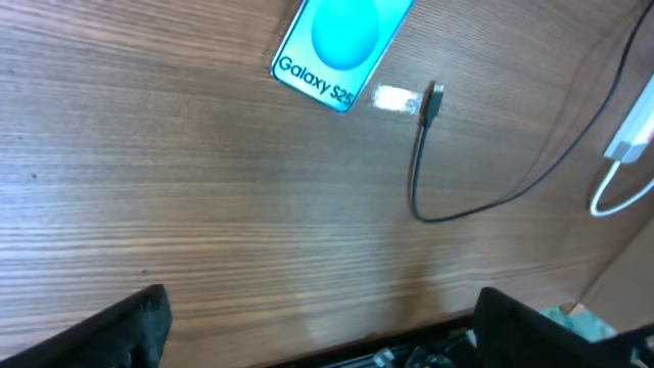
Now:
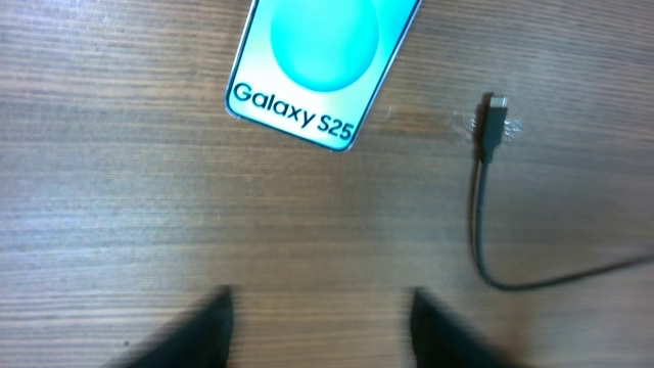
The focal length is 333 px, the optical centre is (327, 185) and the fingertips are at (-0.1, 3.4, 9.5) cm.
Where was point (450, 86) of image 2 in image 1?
[411, 73]
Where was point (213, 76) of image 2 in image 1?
[262, 48]
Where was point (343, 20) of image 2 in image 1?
[358, 20]
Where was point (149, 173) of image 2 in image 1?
[199, 120]
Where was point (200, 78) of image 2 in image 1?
[253, 49]
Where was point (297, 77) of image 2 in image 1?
[324, 57]
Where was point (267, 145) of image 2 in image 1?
[290, 105]
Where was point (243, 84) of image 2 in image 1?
[287, 57]
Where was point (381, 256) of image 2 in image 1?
[352, 195]
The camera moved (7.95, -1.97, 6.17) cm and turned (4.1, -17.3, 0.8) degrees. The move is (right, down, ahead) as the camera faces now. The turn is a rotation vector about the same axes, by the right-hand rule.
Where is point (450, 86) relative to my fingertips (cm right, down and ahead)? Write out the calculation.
Match in image 1: (411, 73)
Lens distortion: small
Corrected for the turn = (411, 73) rotated by (-4.1, 17.3, -0.8) degrees = (525, 84)
Parallax in x = 525 − 450 = 75 px
Pixels from centre = 525 − 327 = 198 px
Depth = (focal length × move right − pixels from centre × move ahead) ÷ parallax = (333 × 7.95 − 198 × 6.17) ÷ 75 = (2647.35 − 1221.66) ÷ 75 = 1425.69 ÷ 75 = 19.0 cm
Right of the camera = (x − centre x) × depth ÷ focal length = (450 − 327) × 19.0 ÷ 333 = 7.0 cm
Down from the camera = (y − centre y) × depth ÷ focal length = (86 − 185) × 19.0 ÷ 333 = -5.6 cm
From the fingertips = (right, down, depth) − fingertips = (7.0, -5.6, 19.0) − (-0.1, 3.4, 9.5) = (7.1, -9.0, 9.5) cm
Between the fingers? no
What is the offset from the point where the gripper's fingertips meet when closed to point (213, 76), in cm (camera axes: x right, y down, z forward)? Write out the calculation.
Match in image 1: (262, 48)
Lens distortion: small
Corrected for the turn = (262, 48) rotated by (-4.1, 17.3, -0.8) degrees = (362, 77)
Parallax in x = 362 − 213 = 149 px
Pixels from centre = 362 − 327 = 35 px
Depth = (focal length × move right − pixels from centre × move ahead) ÷ parallax = (333 × 7.95 − 35 × 6.17) ÷ 149 = (2647.35 − 215.95) ÷ 149 = 2431.4 ÷ 149 = 16.3 cm
Right of the camera = (x − centre x) × depth ÷ focal length = (213 − 327) × 16.3 ÷ 333 = -5.6 cm
Down from the camera = (y − centre y) × depth ÷ focal length = (76 − 185) × 16.3 ÷ 333 = -5.3 cm
From the fingertips = (right, down, depth) − fingertips = (-5.6, -5.3, 16.3) − (-0.1, 3.4, 9.5) = (-5.5, -8.7, 6.8) cm
Between the fingers? no
